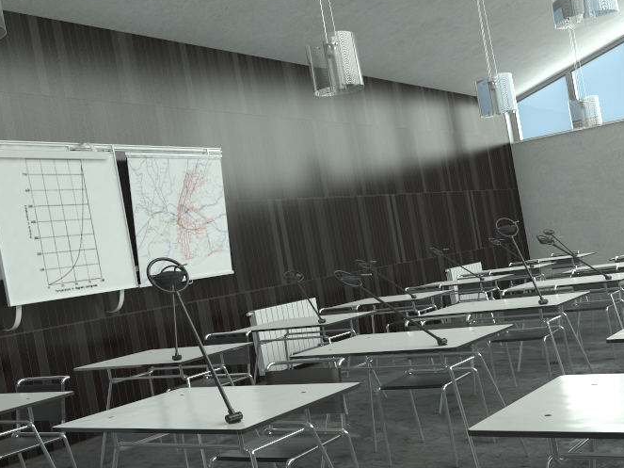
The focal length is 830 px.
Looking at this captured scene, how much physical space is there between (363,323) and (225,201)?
2.58m

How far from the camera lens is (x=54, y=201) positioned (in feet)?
19.5

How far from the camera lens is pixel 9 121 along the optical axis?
6034 mm

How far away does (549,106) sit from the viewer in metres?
14.2

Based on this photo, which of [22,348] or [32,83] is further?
[32,83]

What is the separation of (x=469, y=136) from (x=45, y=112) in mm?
7999

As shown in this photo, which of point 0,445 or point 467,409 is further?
point 467,409

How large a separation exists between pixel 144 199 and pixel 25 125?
3.74 feet

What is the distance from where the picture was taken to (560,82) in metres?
14.1

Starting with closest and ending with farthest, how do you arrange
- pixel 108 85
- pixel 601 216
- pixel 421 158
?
pixel 108 85
pixel 421 158
pixel 601 216

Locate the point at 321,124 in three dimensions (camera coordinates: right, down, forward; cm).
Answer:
(10, -123, 954)

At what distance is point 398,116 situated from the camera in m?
11.1

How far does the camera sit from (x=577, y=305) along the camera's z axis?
7050mm

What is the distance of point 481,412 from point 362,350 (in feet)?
5.50

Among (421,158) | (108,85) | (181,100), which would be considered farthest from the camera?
(421,158)

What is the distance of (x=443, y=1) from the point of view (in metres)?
9.37

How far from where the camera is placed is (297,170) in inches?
354

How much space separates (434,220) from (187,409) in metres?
8.86

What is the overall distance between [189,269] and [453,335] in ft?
11.9

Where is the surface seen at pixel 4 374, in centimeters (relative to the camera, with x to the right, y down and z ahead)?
(-213, 97, 563)

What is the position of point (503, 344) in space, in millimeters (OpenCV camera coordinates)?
(1883, 1090, 8314)

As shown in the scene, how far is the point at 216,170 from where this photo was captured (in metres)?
7.62
